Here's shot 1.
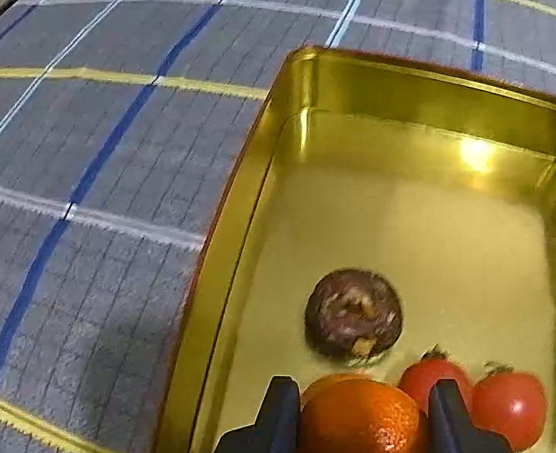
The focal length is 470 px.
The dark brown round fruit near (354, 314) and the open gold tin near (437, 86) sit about 13 cm from each other.
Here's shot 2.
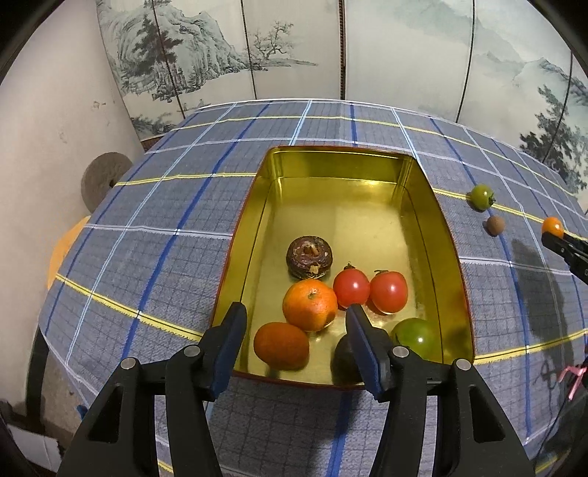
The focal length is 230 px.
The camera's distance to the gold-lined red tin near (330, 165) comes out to 26 cm.
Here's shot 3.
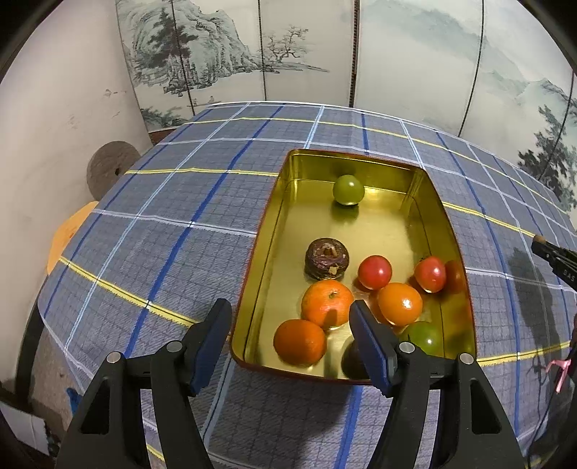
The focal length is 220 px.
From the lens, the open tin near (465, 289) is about 13 cm away.
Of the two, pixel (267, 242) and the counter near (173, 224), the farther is the counter near (173, 224).
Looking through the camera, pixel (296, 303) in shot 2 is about 15 cm away.
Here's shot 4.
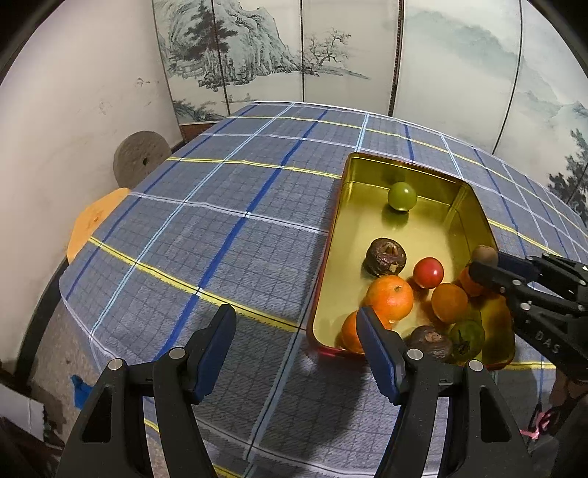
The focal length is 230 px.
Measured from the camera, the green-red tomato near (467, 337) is 13 cm away.
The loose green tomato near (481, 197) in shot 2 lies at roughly 22 cm from the camera.
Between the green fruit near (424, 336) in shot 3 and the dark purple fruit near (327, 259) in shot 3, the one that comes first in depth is the green fruit.
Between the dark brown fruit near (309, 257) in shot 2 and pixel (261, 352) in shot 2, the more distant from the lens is the dark brown fruit near (309, 257) in shot 2.
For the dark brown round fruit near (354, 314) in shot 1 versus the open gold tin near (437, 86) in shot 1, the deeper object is the open gold tin.
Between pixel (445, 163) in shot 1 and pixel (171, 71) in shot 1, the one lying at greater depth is pixel (171, 71) in shot 1.
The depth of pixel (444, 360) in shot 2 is 14 cm.
